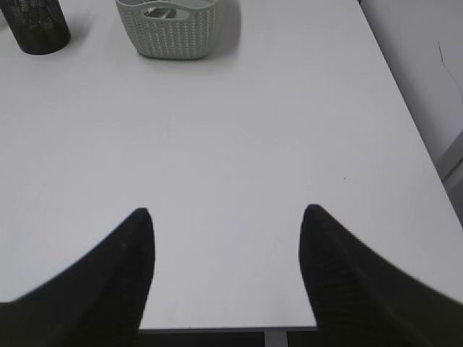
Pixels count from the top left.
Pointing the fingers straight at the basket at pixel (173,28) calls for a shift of 6.7 centimetres to the left and 3.7 centimetres up.
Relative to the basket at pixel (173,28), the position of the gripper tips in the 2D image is lower.
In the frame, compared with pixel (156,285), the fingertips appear higher.
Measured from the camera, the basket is 47.7 centimetres away.
